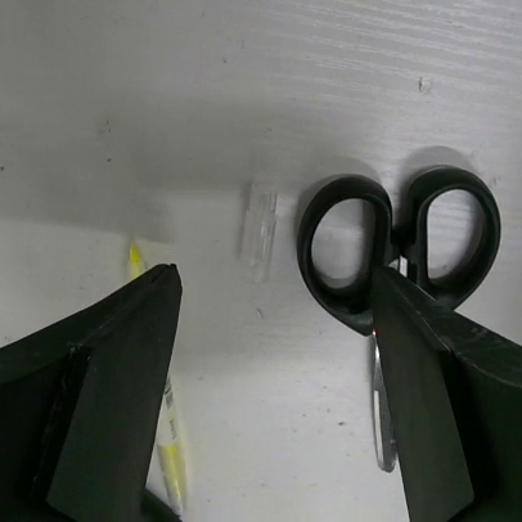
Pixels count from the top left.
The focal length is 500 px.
Camera view: the yellow pen left or right of the gripper? Format: JSON
=> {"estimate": "left"}
fingers to the scissors how far
Answer in mm. Format: JSON
=> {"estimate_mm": 42}
